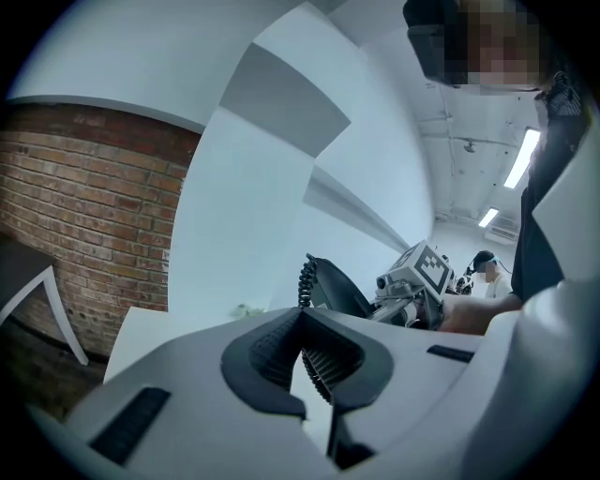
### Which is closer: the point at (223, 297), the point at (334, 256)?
The point at (223, 297), by the look of it.

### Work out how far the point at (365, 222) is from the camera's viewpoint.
102.7 centimetres from the camera.

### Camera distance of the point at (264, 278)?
It's 53.2 centimetres away.

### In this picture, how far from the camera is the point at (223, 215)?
The camera is 39.0 centimetres from the point at (223, 215).

